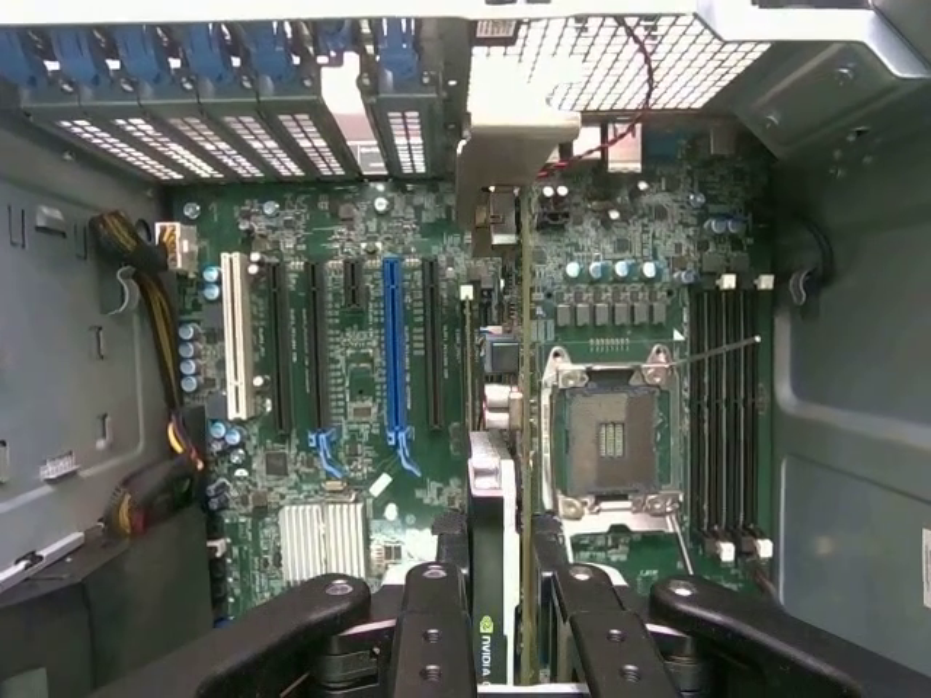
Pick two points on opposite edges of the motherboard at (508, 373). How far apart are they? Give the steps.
Real span ≈ 31.7 cm
Endpoints: (185, 393), (767, 358)
Apparent span = √((767 − 185)² + (393 − 358)²) = 583 px
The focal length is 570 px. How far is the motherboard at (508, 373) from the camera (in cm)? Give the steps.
Distance from the camera = focal length × real span / apparent span = 570 × 31.7 / 583 = 31.0 cm
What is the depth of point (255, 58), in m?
0.183
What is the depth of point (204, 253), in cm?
30.2
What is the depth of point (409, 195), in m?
0.305
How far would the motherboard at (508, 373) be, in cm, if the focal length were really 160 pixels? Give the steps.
Distance from the camera = focal length × real span / apparent span = 160 × 31.7 / 583 = 8.7 cm
